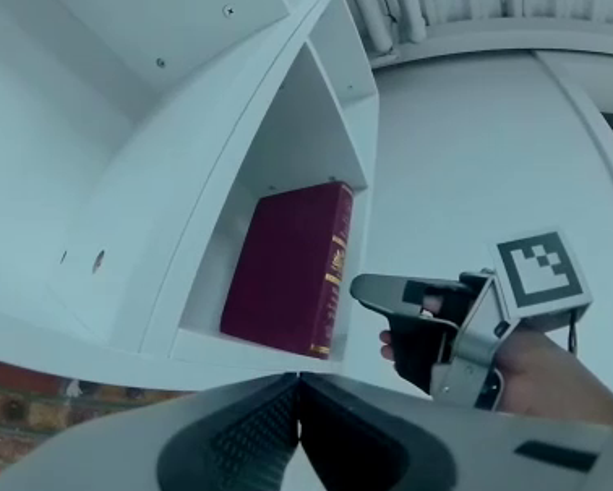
Estimate the distance that separates the spot at (x=125, y=420) and the spot at (x=281, y=284). Use centimeters. Answer: About 24.0 cm.
Estimate the distance that separates the spot at (x=240, y=145) and the spot at (x=101, y=179). Use centimeters. Answer: About 22.9 cm.
Estimate the distance that separates the spot at (x=276, y=51) and the spot at (x=526, y=271). Use centimeters. Answer: About 25.5 cm.
What's the camera's distance to the spot at (x=101, y=179)? Use centimeters. Answer: About 23.9 cm.
Next: the spot at (x=526, y=271) or the spot at (x=281, y=284), which is closer to the camera? Answer: The spot at (x=526, y=271).
So how far away from us is the spot at (x=276, y=51) in this picture? Use centimeters. Answer: About 17.5 cm.
Is it the case that the spot at (x=132, y=91) is closer to the camera than the spot at (x=240, y=145)? Answer: No.
I want to know how far the spot at (x=125, y=420) is from the camera. Use centimeters. Answer: About 5.3 cm.
